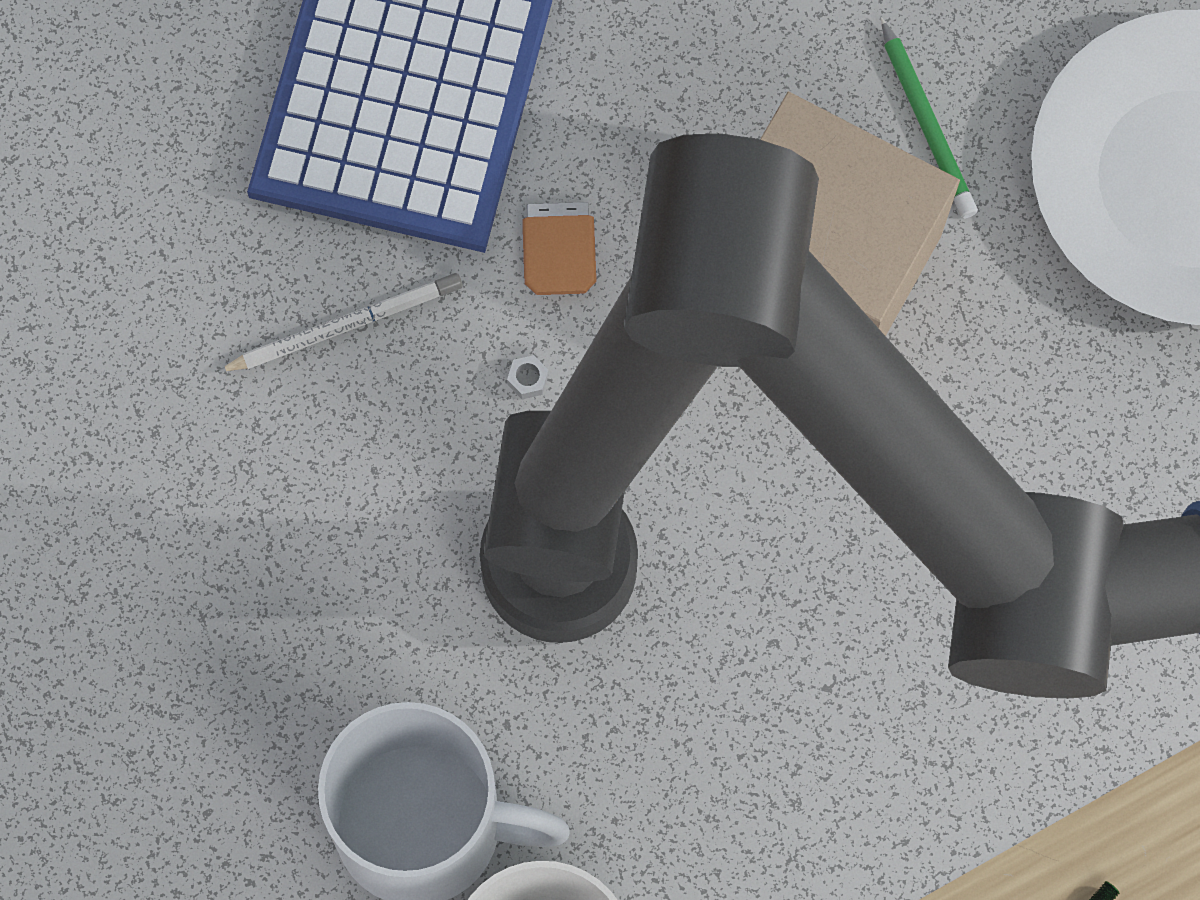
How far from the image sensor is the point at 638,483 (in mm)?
1642

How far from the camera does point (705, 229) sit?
1100mm

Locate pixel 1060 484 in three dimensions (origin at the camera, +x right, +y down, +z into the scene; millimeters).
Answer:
(240, 18, 1644)

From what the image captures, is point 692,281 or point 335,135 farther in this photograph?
point 335,135

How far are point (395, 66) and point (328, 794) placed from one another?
1.341 feet

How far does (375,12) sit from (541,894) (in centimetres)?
48.2

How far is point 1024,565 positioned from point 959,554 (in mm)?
27

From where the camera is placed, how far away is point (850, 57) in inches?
67.26

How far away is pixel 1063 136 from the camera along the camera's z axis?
5.513 feet

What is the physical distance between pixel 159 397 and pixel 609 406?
453 mm

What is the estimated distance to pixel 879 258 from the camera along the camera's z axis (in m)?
1.585

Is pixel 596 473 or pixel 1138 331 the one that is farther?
pixel 1138 331

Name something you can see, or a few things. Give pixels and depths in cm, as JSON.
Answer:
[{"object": "plug", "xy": [559, 248], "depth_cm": 166.9}, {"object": "nut", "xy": [521, 366], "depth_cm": 165.1}]

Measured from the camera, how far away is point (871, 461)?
1.157 meters

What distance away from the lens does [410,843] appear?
1586mm

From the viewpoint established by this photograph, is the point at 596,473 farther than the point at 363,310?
No

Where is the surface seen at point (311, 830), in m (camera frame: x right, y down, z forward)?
(-0.146, 0.192, 1.591)

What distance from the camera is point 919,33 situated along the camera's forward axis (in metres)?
1.713
